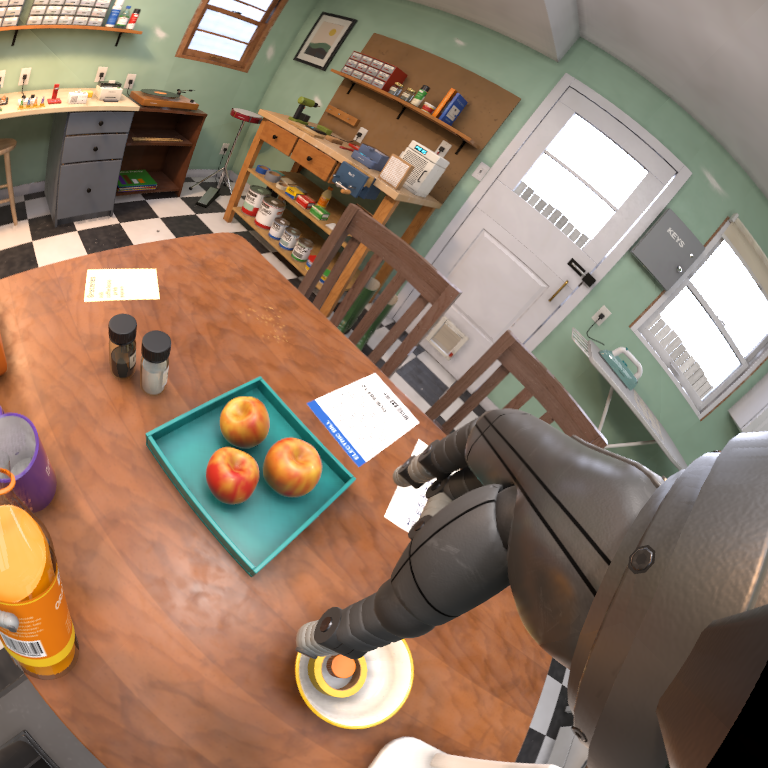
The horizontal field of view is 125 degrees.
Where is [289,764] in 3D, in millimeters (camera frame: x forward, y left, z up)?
(214, 104, -419)

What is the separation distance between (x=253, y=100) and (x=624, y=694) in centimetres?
357.8

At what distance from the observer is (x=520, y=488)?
0.069 metres

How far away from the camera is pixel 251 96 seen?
7.225 ft

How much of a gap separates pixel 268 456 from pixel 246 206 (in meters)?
2.331

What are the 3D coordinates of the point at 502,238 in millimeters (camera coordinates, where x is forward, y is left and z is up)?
(1914, -711, 873)

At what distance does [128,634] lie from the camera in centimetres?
23.5

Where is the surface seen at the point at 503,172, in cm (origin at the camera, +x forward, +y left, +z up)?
(174.6, -70.7, 125.1)

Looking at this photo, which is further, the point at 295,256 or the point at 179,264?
the point at 295,256

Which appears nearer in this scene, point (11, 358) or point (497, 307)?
point (11, 358)

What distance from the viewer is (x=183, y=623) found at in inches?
11.00

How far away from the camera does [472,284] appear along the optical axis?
83.54 inches

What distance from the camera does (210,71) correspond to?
1.719 meters

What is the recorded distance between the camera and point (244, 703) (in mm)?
249

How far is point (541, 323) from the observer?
6.513ft

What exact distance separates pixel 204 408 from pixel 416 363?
1924mm

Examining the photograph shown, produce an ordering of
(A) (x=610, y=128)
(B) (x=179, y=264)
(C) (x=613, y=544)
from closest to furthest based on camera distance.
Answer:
(C) (x=613, y=544) → (B) (x=179, y=264) → (A) (x=610, y=128)

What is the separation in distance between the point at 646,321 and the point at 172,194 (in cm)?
342.5

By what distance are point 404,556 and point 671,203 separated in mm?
2268

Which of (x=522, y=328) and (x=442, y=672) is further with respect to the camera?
(x=522, y=328)

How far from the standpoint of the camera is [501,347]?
0.878 meters

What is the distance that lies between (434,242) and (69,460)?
222.2 cm

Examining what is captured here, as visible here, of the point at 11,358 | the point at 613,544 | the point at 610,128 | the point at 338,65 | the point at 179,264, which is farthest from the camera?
the point at 338,65
